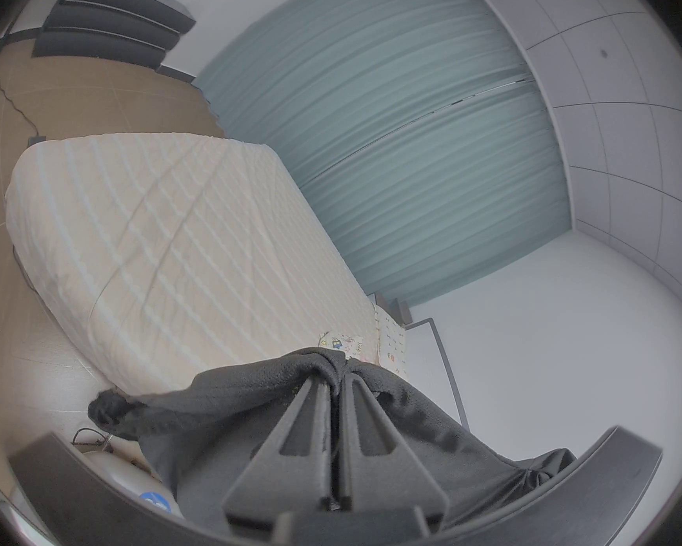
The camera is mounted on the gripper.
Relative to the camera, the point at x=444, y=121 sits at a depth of 1.34 m.
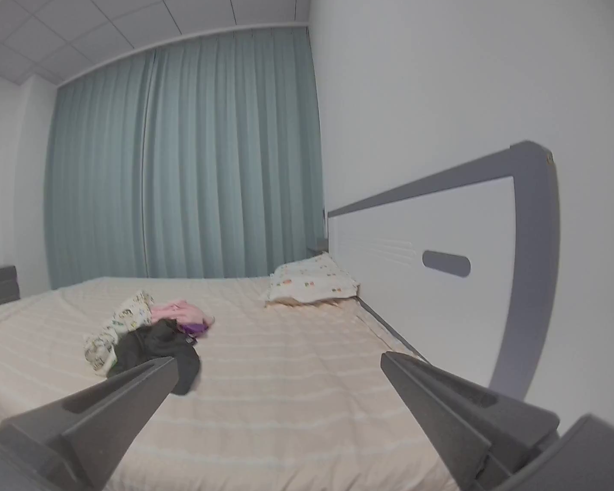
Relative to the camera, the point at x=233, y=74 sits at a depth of 1.76 m.
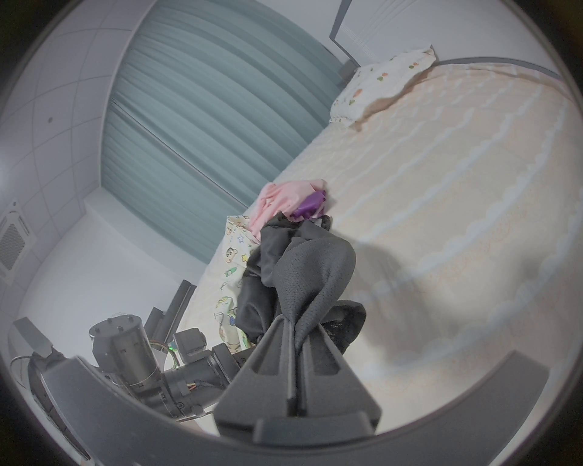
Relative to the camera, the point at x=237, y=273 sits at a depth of 0.38 m.
